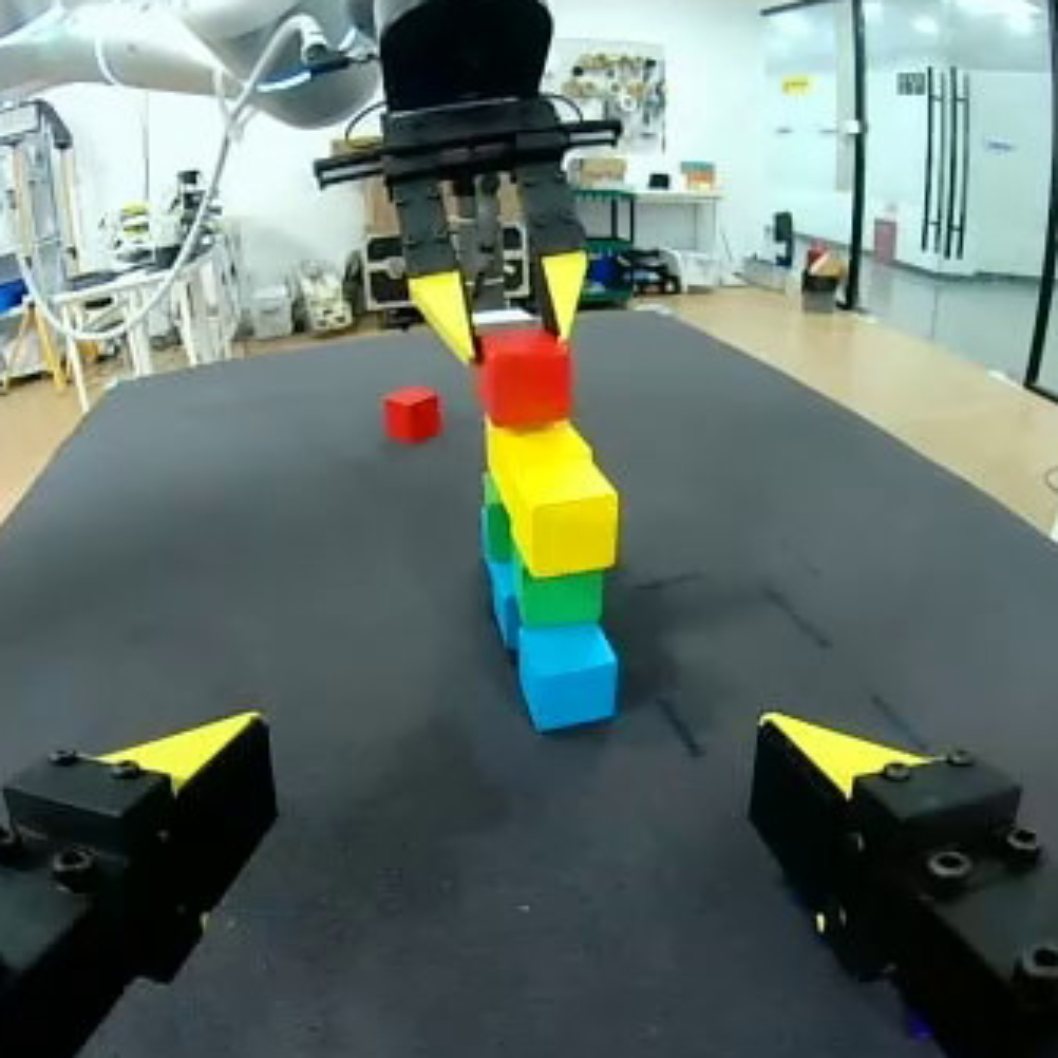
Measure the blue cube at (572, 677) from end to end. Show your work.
Actual span ≈ 3.4 cm
Opposite edges: (521, 677), (616, 677)
Span in pixels = 616 - 521 = 95 px
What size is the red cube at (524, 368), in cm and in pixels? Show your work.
Actual span ≈ 3.9 cm
Opposite edges: (524, 327), (524, 426)
Span in pixels = 426 - 327 = 99 px
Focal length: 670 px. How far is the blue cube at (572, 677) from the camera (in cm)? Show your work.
Distance from the camera = focal length × actual span / span in pixels = 670 × 3.4 / 95 = 24.0 cm
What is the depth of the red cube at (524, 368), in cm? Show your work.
Distance from the camera = focal length × actual span / span in pixels = 670 × 3.9 / 99 = 26.4 cm
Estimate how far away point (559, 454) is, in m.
0.246
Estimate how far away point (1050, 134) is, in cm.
228.6
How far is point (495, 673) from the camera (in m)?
0.269
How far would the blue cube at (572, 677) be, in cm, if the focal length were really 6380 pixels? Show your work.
Distance from the camera = focal length × actual span / span in pixels = 6380 × 3.4 / 95 = 228.3 cm
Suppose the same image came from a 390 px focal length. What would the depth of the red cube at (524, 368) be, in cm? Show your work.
Distance from the camera = focal length × actual span / span in pixels = 390 × 3.9 / 99 = 15.4 cm
